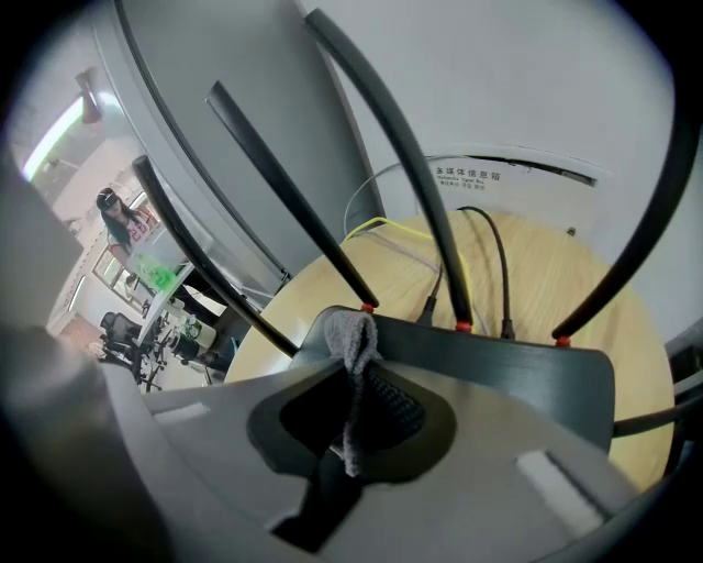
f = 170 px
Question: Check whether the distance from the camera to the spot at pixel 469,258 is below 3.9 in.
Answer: no

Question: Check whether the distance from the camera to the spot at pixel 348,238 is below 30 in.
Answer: yes

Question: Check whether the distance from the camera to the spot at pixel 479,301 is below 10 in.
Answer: yes

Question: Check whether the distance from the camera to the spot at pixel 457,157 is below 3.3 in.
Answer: no

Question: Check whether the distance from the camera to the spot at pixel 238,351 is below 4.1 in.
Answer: no

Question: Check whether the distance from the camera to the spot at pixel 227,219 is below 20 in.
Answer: yes

